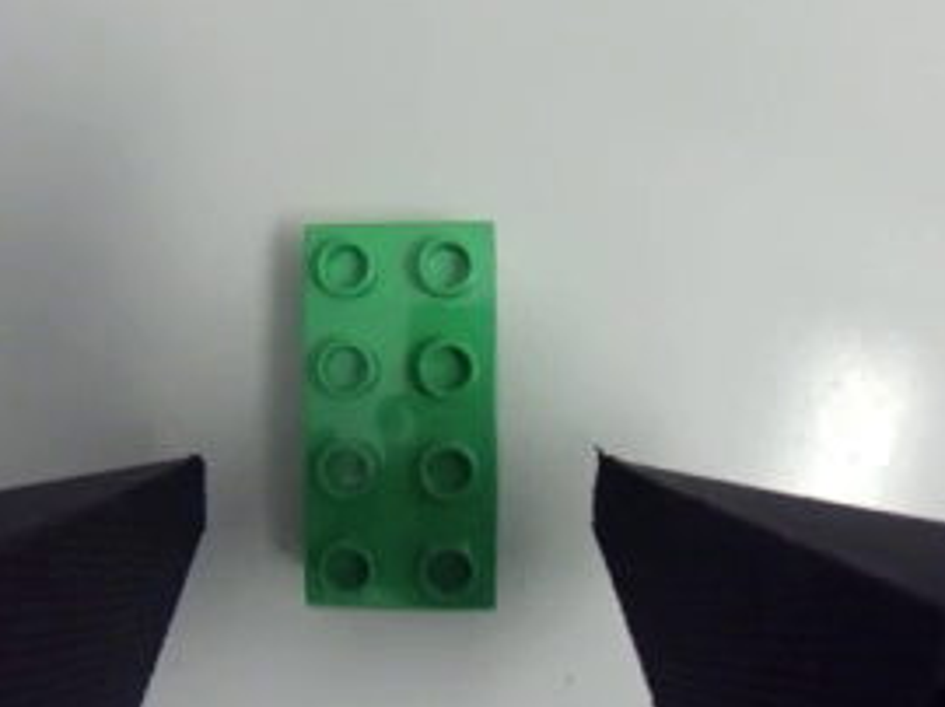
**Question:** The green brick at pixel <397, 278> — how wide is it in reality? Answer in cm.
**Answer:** 3.0 cm

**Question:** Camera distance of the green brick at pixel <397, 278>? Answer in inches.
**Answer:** 5.1 in

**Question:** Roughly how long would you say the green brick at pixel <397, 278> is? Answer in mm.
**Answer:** 62 mm

